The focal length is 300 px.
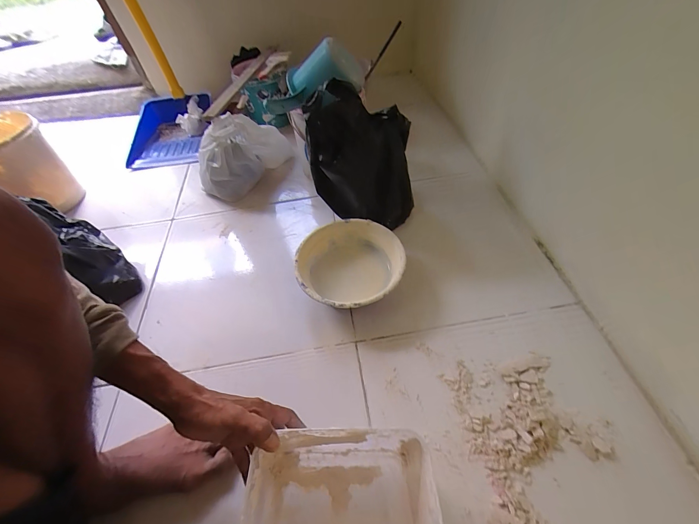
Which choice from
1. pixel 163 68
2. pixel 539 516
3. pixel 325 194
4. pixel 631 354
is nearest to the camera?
pixel 539 516

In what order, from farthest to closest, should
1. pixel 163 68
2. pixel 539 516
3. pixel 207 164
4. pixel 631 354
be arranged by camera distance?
pixel 163 68 > pixel 207 164 > pixel 631 354 > pixel 539 516

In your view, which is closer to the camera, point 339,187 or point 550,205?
point 339,187

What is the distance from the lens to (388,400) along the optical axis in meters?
0.47

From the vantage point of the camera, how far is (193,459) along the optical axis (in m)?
0.41

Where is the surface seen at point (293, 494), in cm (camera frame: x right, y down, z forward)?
(-6.7, 28.2, 36.9)

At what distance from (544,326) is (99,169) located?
1.61 meters

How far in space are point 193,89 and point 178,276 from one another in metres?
0.81

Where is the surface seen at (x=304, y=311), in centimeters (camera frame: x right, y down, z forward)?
(-8.6, 9.3, 57.6)

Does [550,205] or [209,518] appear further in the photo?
[550,205]

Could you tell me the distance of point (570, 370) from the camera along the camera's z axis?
472 millimetres

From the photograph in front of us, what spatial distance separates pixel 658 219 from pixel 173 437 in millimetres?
1047

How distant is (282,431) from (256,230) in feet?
1.59

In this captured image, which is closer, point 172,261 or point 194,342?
point 194,342

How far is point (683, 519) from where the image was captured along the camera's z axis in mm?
363

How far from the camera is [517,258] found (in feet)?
1.99

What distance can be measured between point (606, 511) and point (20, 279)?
0.62 metres

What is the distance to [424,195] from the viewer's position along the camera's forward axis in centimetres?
75.0

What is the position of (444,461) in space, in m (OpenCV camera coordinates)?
(0.128, 0.270, 0.412)

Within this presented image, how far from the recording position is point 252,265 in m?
0.67

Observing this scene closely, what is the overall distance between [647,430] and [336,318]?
1.551ft

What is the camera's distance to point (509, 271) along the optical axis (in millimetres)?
591

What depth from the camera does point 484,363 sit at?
485 mm
